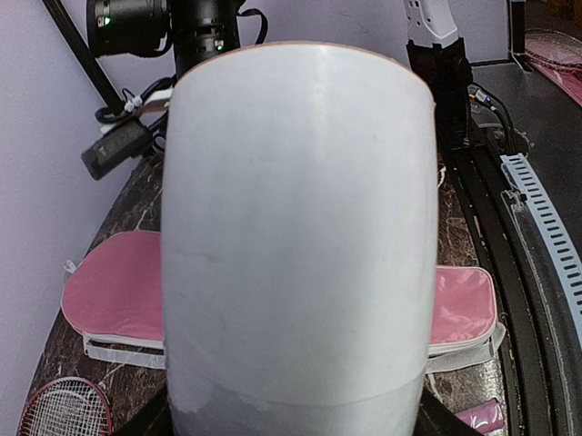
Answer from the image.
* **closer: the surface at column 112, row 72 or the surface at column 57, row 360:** The surface at column 57, row 360
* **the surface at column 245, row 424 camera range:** 4 centimeters
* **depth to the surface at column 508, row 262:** 28 centimeters
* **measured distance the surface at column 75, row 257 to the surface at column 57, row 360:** 25 centimeters
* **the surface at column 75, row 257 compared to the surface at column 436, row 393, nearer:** The surface at column 436, row 393
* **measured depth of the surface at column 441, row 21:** 32 centimeters
